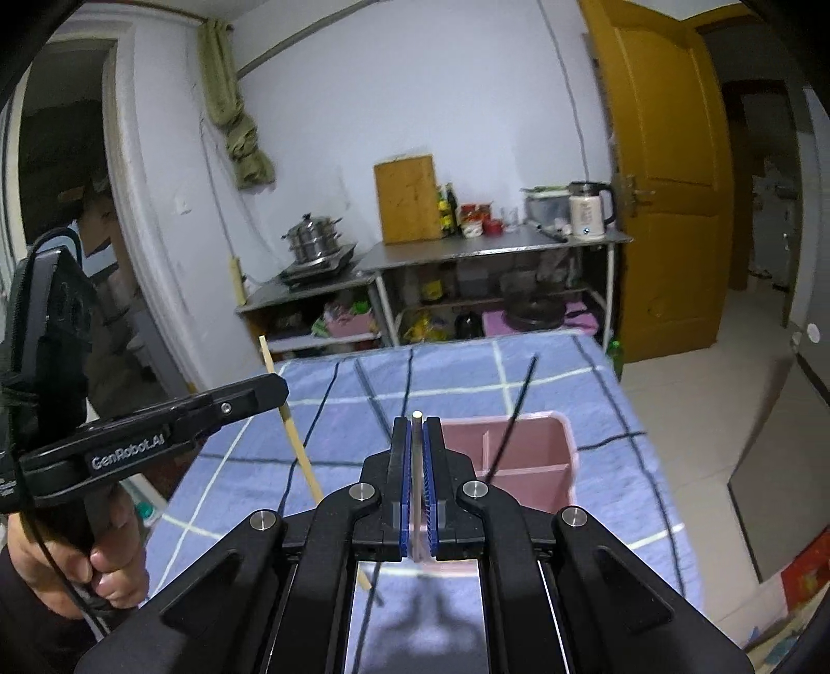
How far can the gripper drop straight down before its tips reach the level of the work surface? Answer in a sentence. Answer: To bring its tips level with the work surface, the hand must descend 245 mm.
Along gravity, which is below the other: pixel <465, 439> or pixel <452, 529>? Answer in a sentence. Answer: Of pixel <465, 439> and pixel <452, 529>, pixel <465, 439> is lower.
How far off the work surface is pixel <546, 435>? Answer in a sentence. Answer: Relative to the work surface, the height of pixel <546, 435> is 112 mm.
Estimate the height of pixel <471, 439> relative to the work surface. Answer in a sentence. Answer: Measured up from the work surface, pixel <471, 439> is at 111 mm.
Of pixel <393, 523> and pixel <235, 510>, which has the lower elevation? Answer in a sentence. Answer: Of pixel <393, 523> and pixel <235, 510>, pixel <235, 510> is lower.
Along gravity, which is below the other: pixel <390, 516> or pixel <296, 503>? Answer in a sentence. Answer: Of pixel <390, 516> and pixel <296, 503>, pixel <296, 503> is lower.
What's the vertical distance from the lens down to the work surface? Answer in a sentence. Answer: The lens's height over the work surface is 341 mm.
